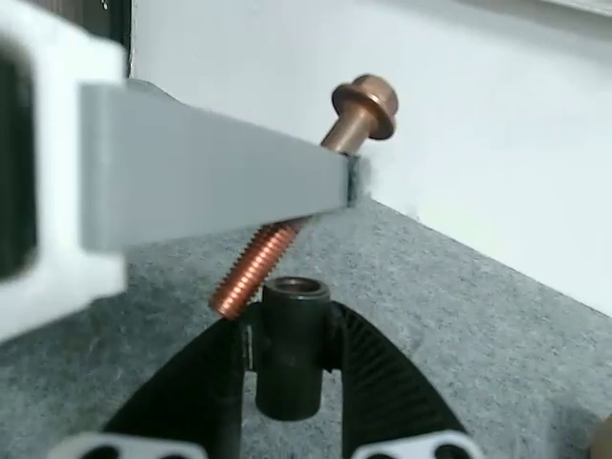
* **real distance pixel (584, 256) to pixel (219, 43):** 0.512m
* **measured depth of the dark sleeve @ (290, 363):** 0.117m
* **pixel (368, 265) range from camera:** 0.393m
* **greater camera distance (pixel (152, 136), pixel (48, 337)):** Pixel (48, 337)
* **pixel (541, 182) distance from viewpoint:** 0.416m
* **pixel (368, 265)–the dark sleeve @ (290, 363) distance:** 0.281m
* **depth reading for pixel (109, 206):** 0.057m
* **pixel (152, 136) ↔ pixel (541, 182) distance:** 0.430m
